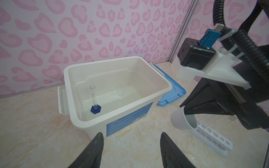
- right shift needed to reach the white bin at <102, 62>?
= nope
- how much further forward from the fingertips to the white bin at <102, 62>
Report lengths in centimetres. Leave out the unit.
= 31
